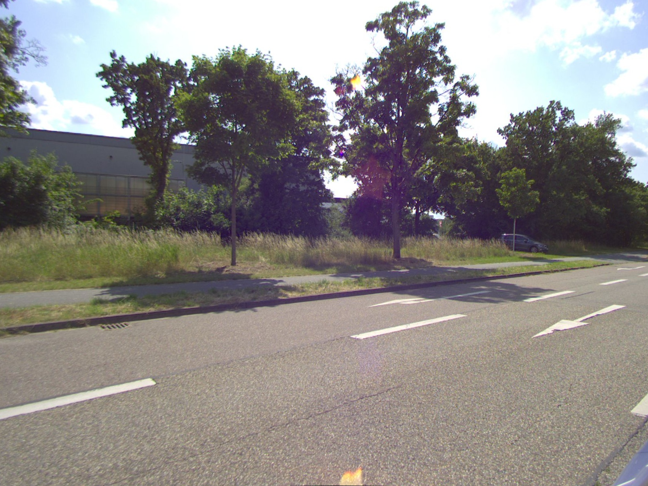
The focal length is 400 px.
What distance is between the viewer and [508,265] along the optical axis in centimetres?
2079

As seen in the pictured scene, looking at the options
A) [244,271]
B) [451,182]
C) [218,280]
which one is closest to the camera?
[218,280]

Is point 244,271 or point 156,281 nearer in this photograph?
point 156,281

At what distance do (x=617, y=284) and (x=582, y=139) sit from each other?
33425mm

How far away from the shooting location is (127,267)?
12209 millimetres

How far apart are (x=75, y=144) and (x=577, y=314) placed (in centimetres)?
3925

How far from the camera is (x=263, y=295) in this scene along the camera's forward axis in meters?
9.66

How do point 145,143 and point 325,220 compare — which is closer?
point 145,143

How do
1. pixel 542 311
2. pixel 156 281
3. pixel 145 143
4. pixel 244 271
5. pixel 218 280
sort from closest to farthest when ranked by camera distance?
pixel 542 311 < pixel 156 281 < pixel 218 280 < pixel 244 271 < pixel 145 143

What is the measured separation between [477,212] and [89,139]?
38381mm

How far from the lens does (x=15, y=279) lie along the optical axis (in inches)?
411

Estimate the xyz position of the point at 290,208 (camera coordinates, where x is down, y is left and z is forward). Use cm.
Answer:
(-244, 243, 2943)

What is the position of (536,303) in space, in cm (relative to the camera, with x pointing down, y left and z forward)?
(140, -508, 942)

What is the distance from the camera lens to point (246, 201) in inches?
1476

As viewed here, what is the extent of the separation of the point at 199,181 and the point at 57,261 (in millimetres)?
5210

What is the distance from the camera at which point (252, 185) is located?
36.1 m

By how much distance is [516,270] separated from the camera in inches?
704

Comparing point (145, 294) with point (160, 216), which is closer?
point (145, 294)

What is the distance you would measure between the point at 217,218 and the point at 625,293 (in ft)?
71.4

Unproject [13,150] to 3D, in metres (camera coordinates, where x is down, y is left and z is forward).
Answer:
(-7.21, 25.17, 33.70)

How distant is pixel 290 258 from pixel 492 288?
7.69 metres

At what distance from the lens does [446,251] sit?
77.9ft

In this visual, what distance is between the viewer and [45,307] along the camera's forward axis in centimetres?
771
